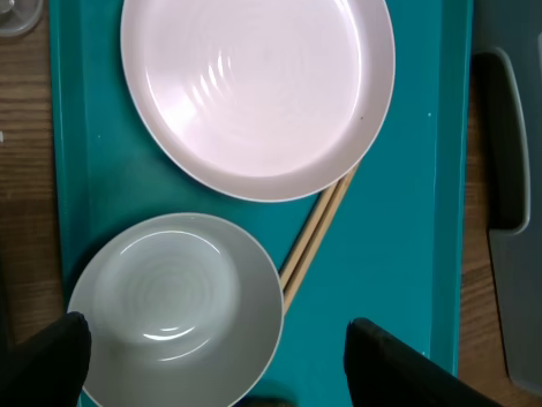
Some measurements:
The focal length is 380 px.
**To tow the teal tray near 383,278 toward the nearer side edge of the picture, do you pull it left? Return JSON.**
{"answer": "no"}

**Suppose a robot must pull the teal tray near 383,278, not push it, so it ends up further off-centre in the image. Which side of the teal tray near 383,278 should the gripper hold, left or right? Return JSON.**
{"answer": "right"}

